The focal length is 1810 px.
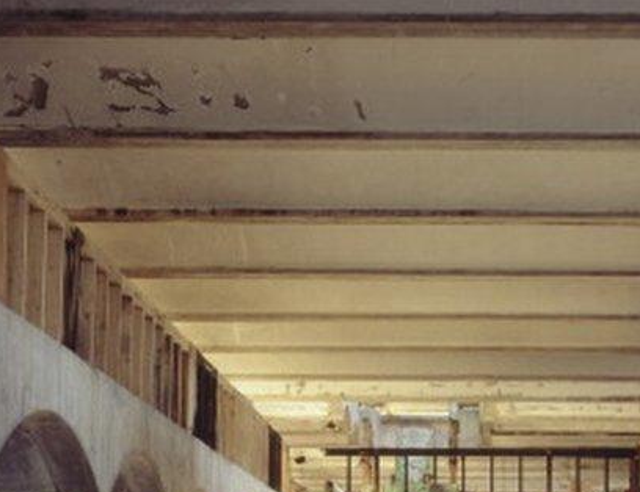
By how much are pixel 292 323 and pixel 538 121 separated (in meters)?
9.37

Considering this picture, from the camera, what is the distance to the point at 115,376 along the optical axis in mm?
15281

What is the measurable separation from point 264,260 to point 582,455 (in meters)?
13.5

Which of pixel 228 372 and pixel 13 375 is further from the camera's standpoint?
pixel 228 372

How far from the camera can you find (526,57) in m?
12.8

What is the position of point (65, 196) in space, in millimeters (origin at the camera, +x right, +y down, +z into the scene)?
(-2328, -446, 16933)

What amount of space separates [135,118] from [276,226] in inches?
157

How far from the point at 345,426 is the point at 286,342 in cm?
767

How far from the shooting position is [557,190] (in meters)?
16.2

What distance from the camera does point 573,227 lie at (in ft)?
58.4

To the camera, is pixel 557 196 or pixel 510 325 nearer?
pixel 557 196

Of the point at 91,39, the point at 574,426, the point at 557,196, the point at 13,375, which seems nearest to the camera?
the point at 13,375

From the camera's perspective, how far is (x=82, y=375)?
12.6 m

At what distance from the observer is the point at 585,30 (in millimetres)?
11423

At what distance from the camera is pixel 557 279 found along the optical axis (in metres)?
19.8

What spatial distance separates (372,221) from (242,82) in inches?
150

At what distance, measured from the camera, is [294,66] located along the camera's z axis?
1311 centimetres

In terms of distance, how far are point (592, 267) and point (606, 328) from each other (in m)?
3.57

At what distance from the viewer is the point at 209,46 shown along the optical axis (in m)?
12.9

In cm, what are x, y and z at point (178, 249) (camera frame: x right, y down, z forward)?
(-146, 5, 1898)

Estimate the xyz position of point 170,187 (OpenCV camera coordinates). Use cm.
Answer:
(-134, -52, 1647)

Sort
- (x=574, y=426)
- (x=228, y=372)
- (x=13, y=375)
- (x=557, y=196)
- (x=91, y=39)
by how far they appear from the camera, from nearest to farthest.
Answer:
(x=13, y=375) < (x=91, y=39) < (x=557, y=196) < (x=228, y=372) < (x=574, y=426)

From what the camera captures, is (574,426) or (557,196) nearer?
(557,196)
